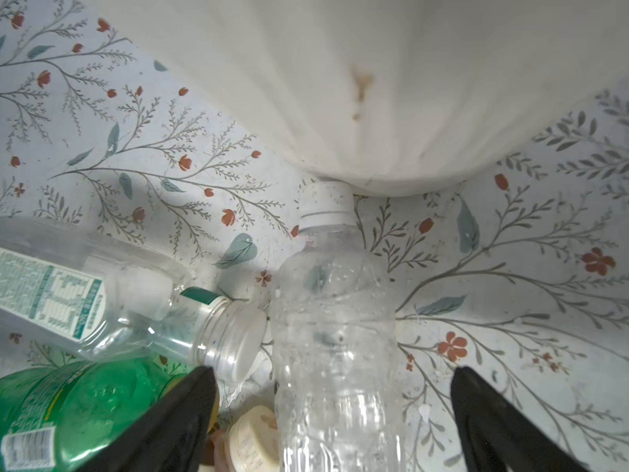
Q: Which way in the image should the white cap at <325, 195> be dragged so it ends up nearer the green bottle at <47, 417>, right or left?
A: left
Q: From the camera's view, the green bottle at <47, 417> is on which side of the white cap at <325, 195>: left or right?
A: left
